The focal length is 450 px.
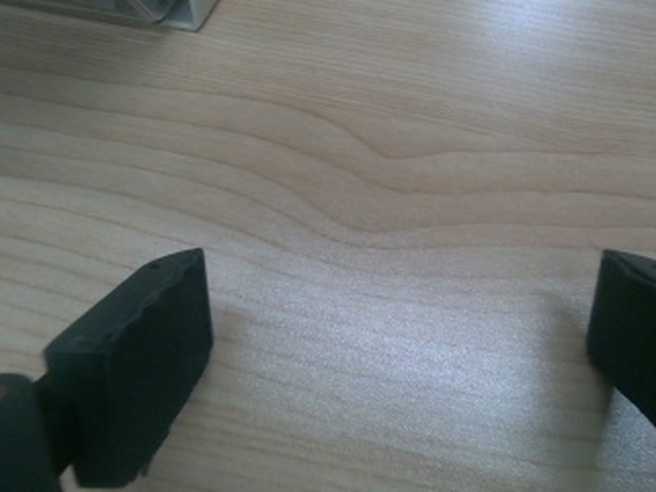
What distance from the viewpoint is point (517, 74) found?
13.7 centimetres

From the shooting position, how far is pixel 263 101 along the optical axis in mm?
139

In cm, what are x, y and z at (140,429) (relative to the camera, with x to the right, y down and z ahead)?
(-2.7, 2.7, 6.7)

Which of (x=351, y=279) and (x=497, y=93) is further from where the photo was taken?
(x=497, y=93)

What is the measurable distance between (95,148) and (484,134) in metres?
0.114

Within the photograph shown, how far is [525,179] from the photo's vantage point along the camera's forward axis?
0.120 meters

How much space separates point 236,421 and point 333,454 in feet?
0.072

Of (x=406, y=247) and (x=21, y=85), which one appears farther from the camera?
(x=21, y=85)

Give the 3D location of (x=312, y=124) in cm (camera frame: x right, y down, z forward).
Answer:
(-0.4, -3.6, 13.3)

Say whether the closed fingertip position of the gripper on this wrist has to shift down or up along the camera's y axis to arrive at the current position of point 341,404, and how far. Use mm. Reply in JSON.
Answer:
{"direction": "down", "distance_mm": 28}

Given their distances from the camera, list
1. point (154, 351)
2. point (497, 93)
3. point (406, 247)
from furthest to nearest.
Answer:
1. point (497, 93)
2. point (406, 247)
3. point (154, 351)

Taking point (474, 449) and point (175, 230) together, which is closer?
point (474, 449)

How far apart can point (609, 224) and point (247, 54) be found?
122 millimetres

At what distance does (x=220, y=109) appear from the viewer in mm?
138

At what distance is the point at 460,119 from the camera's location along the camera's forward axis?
0.131 metres

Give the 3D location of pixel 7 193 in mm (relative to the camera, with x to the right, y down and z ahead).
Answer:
(-88, -14, 129)

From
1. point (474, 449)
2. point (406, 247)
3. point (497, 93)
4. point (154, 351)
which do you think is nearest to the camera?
point (154, 351)

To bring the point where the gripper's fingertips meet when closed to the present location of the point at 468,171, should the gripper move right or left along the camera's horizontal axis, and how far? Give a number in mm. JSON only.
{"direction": "right", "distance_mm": 22}

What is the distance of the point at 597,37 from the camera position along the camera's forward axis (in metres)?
0.143

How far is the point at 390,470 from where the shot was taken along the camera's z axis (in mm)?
91

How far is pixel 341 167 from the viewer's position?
0.126m

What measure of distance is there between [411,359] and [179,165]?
8.3 cm

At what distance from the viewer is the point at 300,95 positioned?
139mm

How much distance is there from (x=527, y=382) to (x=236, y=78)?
12.1 centimetres

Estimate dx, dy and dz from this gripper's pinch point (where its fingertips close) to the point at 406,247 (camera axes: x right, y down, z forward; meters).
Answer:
(0.003, -0.006, 0.002)

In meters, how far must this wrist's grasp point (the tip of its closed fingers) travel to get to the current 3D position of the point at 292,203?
0.033

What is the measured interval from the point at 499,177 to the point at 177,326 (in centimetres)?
9.1
